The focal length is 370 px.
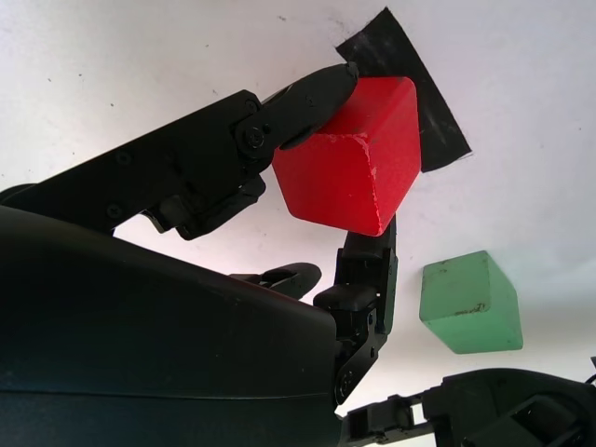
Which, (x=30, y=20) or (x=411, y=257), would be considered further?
(x=411, y=257)

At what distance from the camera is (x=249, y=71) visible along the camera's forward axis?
0.638 ft

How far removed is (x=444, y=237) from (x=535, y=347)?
0.158m

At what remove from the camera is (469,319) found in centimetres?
23.8

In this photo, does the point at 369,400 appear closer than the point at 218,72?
No

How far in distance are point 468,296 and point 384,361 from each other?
20.5 centimetres

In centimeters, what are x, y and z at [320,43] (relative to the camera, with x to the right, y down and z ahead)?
(0.7, -8.6, 17.3)

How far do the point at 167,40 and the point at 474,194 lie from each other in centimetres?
19.3

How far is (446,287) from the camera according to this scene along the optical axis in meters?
0.254

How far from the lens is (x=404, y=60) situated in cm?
16.9

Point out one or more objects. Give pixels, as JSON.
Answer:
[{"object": "red block", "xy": [354, 164]}]

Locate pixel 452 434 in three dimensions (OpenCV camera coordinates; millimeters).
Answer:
(88, 126, 218)

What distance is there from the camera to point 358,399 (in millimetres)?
544

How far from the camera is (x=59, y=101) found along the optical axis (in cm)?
25.1

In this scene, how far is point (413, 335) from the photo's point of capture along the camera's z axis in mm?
354

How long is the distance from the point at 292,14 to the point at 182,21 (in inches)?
2.35

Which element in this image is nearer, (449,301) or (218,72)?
(218,72)

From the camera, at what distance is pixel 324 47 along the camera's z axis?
17.4cm
